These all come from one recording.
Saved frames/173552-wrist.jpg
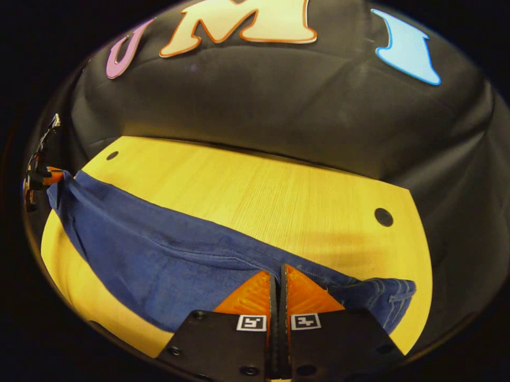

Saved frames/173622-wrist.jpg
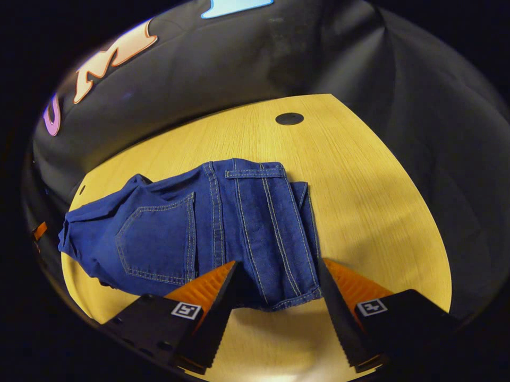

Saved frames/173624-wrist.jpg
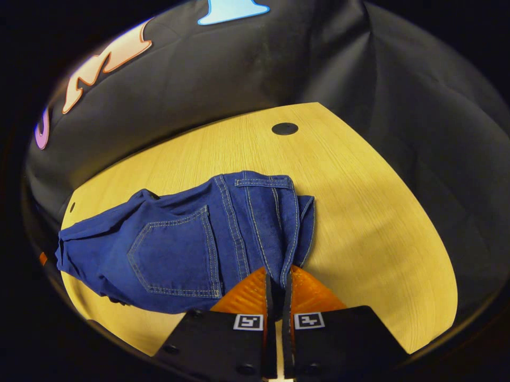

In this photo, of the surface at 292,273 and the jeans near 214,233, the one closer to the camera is the surface at 292,273.
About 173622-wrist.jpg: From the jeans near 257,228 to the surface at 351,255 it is 8.8 cm.
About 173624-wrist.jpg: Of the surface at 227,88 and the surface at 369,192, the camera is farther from the surface at 227,88.
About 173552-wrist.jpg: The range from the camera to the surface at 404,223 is 27.4 cm.
